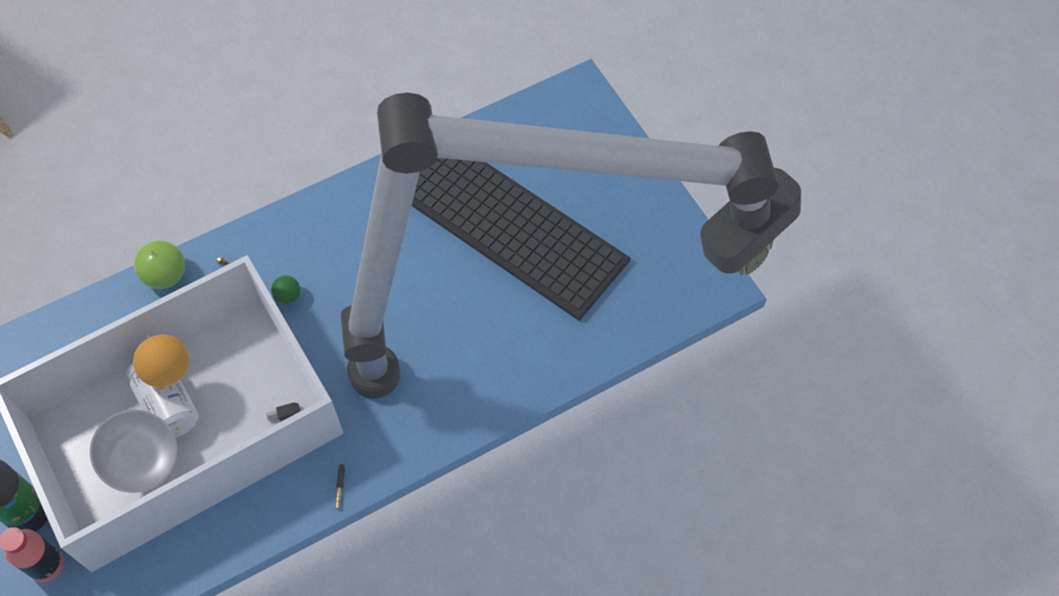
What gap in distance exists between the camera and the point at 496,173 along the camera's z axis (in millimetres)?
1893

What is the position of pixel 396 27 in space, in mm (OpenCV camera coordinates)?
(-333, -678, 3027)

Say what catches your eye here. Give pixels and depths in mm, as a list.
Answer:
- bowl (133,451): 1635 mm
- plug (284,411): 1708 mm

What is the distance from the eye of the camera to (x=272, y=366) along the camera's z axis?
1753 mm

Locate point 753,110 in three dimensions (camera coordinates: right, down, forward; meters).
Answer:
(0.541, -0.453, 2.914)

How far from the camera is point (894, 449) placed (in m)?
2.520

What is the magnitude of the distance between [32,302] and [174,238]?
13.20 inches

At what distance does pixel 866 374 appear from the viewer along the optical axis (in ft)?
8.524

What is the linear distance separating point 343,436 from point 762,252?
0.635 meters

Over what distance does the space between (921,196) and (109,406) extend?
189.8 centimetres

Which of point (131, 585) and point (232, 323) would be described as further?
point (232, 323)

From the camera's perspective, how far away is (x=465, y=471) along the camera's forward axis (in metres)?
2.496

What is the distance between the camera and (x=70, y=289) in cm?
268.7

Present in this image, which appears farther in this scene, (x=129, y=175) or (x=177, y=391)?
(x=129, y=175)

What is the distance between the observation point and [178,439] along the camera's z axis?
170.1 cm

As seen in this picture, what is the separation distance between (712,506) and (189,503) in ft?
3.922

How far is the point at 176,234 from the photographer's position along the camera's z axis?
275.2 cm

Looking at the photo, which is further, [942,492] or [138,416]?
[942,492]
